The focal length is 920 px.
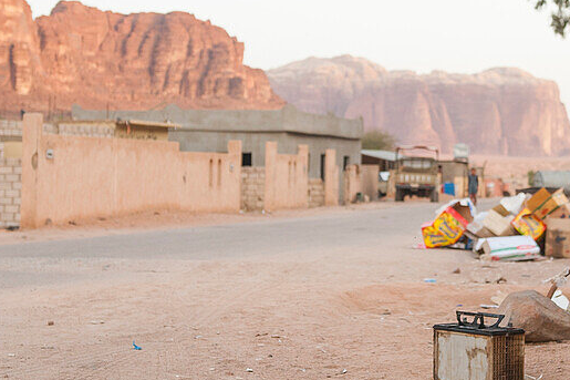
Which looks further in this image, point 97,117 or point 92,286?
point 97,117

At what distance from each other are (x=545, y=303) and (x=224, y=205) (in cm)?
2548

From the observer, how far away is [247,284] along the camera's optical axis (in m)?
10.1

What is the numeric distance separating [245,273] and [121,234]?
9515 millimetres

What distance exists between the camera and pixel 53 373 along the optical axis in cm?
543

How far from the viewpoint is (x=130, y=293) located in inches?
368

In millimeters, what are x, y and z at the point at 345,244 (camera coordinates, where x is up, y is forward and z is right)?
(-960, 16436, 1091)

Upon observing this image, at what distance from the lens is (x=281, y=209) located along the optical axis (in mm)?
35930

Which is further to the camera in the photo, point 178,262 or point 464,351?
point 178,262

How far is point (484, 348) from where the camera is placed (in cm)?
474

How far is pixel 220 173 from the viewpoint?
31168mm

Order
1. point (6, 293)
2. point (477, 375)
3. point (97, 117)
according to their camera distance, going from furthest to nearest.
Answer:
1. point (97, 117)
2. point (6, 293)
3. point (477, 375)

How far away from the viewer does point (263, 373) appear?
17.6ft

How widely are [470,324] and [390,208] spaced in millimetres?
33464

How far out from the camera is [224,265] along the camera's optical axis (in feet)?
40.4

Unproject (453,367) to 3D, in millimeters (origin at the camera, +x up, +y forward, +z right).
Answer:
(-949, 4927, 903)

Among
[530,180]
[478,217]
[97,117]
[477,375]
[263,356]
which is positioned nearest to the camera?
[477,375]

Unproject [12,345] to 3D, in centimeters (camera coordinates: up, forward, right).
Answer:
(-101, 643, -177)

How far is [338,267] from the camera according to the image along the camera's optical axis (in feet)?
39.4

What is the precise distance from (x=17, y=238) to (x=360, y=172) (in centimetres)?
3200

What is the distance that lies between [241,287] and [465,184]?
49549 mm

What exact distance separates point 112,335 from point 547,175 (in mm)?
37847

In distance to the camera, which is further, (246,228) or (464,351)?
(246,228)
